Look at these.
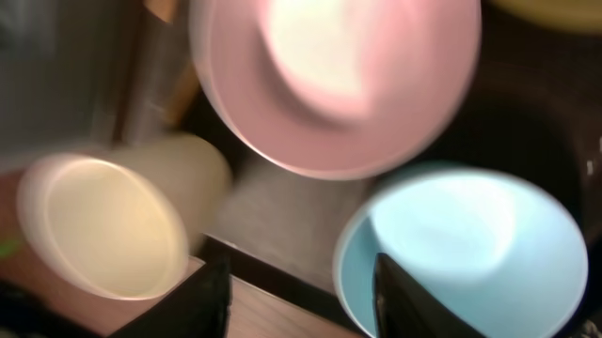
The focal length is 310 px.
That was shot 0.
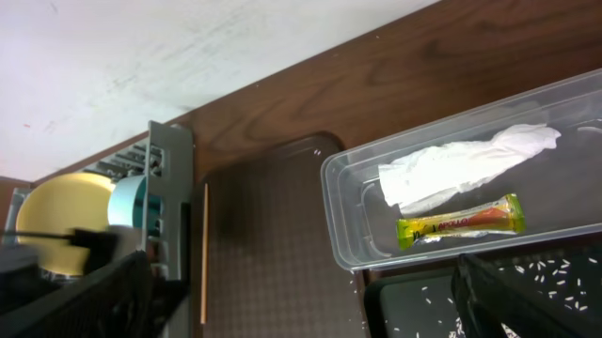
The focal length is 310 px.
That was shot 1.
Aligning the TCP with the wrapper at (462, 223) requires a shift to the right.
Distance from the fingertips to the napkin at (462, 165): 327 millimetres.
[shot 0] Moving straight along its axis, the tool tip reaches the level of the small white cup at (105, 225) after 58 millimetres.
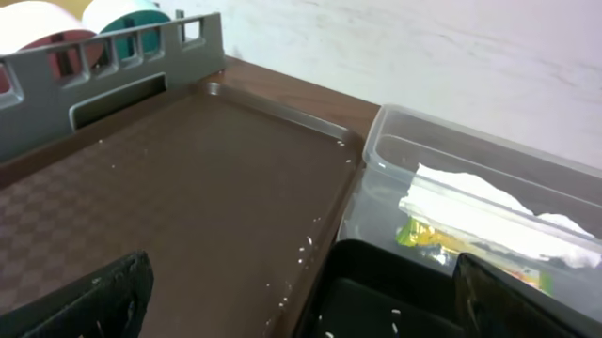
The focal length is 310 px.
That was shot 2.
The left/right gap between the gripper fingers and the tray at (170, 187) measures 131 millimetres to the left.
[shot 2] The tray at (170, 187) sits 307 millimetres from the camera.
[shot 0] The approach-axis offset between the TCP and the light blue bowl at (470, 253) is 84 millimetres.
